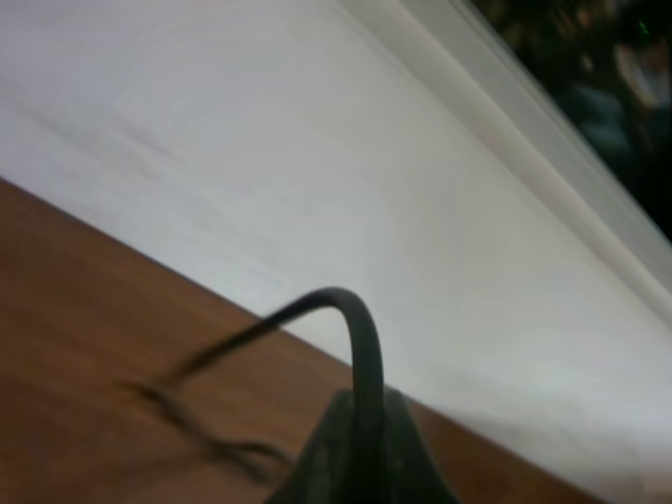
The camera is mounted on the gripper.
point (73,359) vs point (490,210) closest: point (490,210)
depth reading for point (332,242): 39 cm
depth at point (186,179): 38 cm
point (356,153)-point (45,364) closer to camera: point (356,153)
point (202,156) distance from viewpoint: 35 cm
